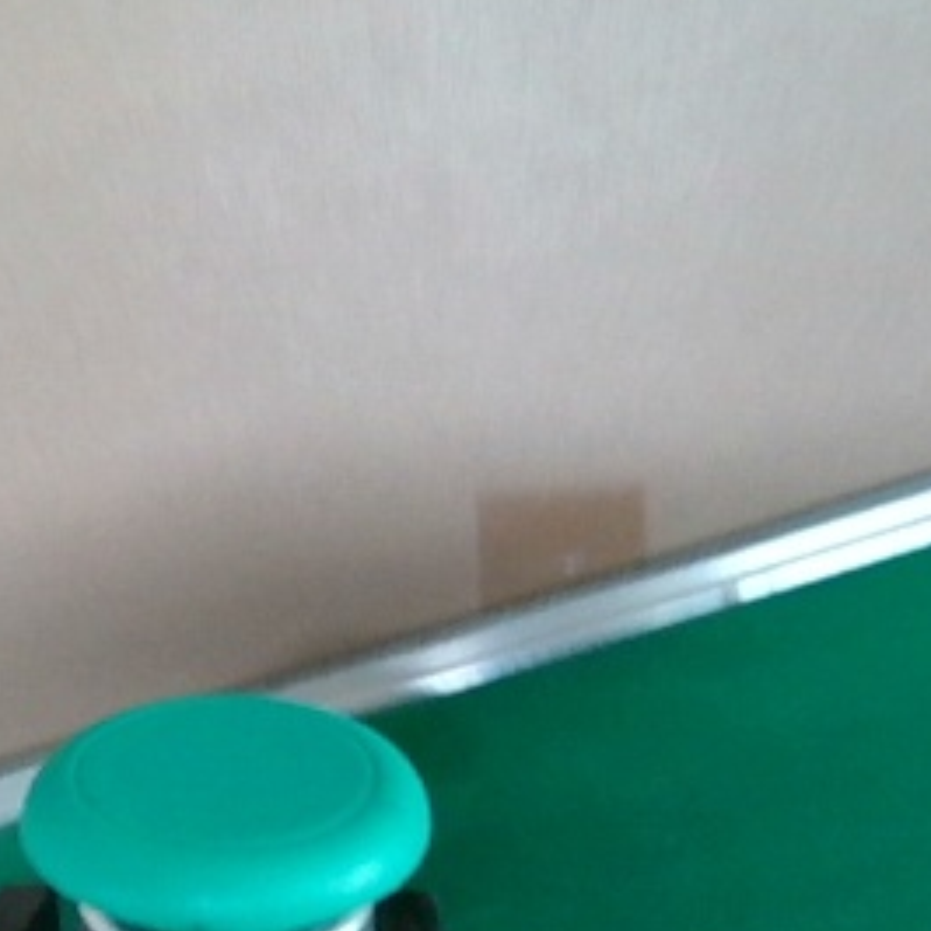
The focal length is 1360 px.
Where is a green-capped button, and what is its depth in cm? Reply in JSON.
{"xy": [215, 820], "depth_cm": 13.0}
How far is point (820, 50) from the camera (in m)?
0.23
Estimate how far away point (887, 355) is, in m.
0.23
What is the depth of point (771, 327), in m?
0.23
